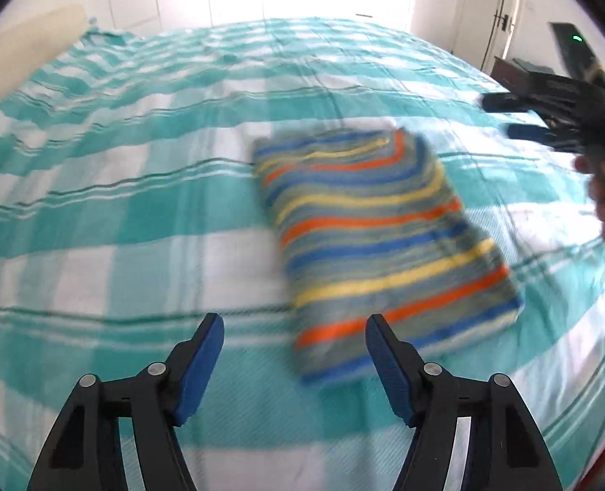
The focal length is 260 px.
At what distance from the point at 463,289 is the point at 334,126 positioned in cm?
24.4

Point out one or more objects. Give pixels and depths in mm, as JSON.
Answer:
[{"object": "bedspread", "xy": [131, 193], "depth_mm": 239}, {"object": "striped garment", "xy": [380, 242], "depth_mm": 203}]

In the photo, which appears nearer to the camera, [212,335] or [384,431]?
[212,335]

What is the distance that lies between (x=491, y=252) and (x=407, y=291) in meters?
0.10

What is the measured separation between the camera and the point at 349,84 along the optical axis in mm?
379

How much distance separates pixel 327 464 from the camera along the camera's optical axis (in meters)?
0.11

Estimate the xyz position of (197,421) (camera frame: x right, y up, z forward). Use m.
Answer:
(-0.065, -0.112, 0.123)

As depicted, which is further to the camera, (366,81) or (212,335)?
(366,81)

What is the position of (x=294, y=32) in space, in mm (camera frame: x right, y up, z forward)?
(-22, 781, 693)

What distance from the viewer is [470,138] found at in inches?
12.02

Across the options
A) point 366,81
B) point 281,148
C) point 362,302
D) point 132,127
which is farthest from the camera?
point 366,81

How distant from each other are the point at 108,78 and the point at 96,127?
0.42 m

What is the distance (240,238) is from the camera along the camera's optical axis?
7.99 inches

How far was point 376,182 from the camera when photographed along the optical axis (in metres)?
0.24

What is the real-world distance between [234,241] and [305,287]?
6.9cm

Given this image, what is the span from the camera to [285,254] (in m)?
0.20

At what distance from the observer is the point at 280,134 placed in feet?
0.94

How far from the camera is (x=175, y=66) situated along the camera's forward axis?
495 millimetres
